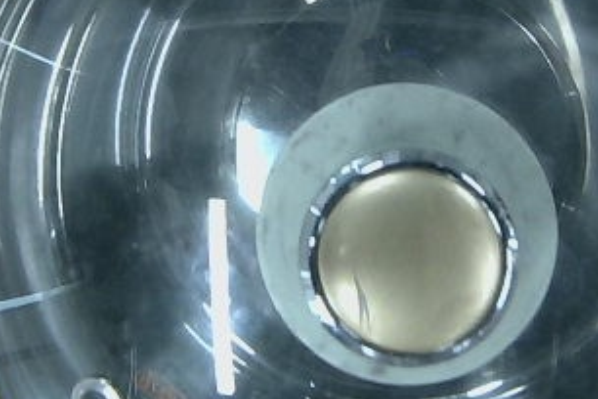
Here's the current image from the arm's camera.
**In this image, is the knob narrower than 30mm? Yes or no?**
no

